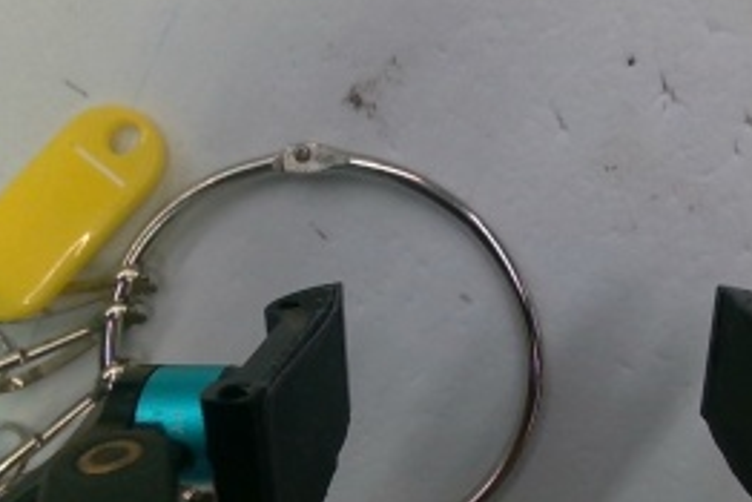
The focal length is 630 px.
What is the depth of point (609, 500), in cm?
13.1
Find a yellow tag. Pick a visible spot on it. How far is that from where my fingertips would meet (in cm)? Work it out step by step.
Where the fingertips would meet: at (521, 339), depth ~ 11.4 cm
Yellow tag: at (35, 236), depth ~ 11.7 cm
Ahead = object depth - fingertip depth = 11.7 - 11.4 = 0.3 cm
Right of the fingertips ~ -9.2 cm
Down from the fingertips ~ -1.9 cm
Distance = sqrt(ahead**2 + right**2 + down**2) = sqrt(0.3**2 + (-9.2)**2 + (-1.9)**2) = 9.4 cm
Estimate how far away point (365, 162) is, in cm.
12.2
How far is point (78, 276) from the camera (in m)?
0.13
